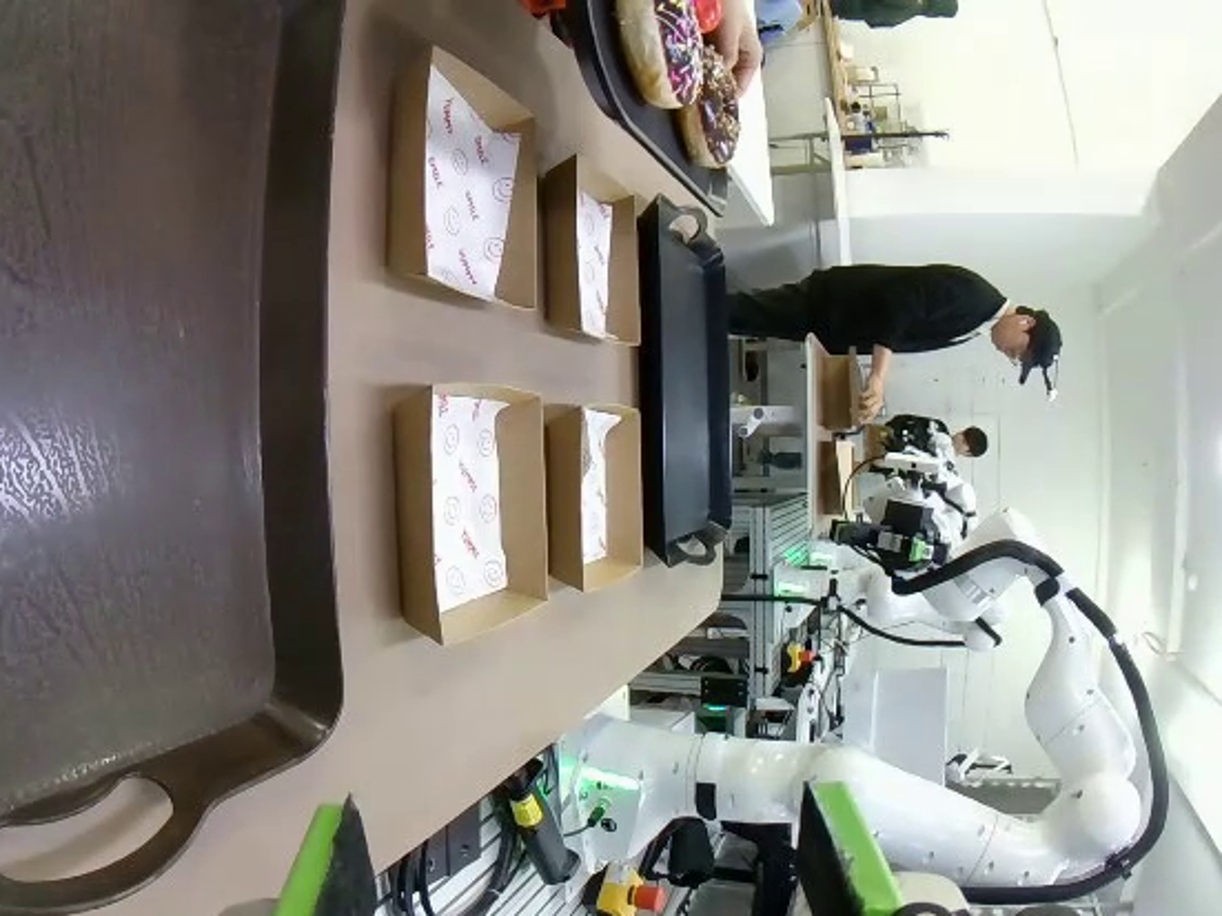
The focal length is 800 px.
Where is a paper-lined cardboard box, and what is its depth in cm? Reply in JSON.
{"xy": [449, 171], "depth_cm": 46.2}
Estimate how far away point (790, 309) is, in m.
2.142
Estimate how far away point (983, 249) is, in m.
3.364
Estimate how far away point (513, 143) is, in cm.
51.2
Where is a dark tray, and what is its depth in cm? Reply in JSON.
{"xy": [686, 389], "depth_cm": 92.1}
